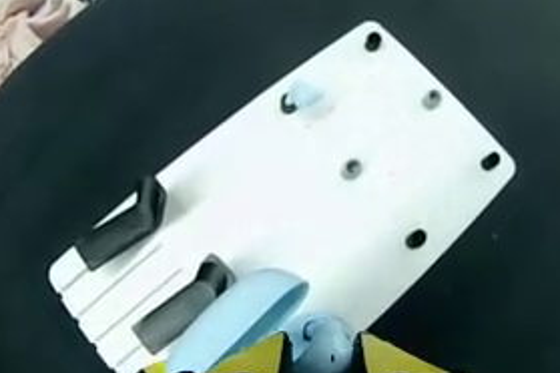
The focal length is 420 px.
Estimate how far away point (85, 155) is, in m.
0.267
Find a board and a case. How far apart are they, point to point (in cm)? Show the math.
Board: at (376, 185), depth ~ 27.4 cm
Case: at (245, 315), depth ~ 9.8 cm
Difference across the image ~ 6.0 cm
Depth difference = 27.4 - 9.8 = 17.6 cm
Distance = sqrt(difference across the image**2 + depth difference**2) = sqrt(6.0**2 + 17.6**2) = 18.6 cm
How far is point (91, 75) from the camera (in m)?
0.286
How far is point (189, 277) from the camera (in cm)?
24.5
